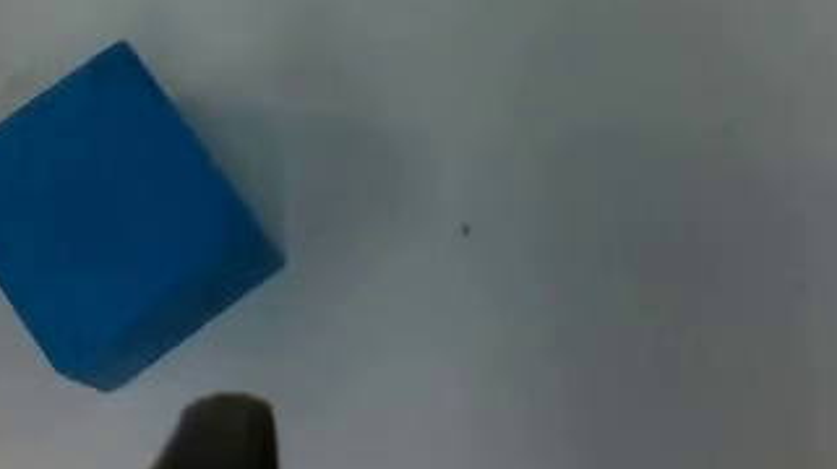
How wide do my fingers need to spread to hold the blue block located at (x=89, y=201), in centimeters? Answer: Something like 4.8 centimeters.
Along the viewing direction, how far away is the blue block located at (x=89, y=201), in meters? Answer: Maybe 0.314 meters.
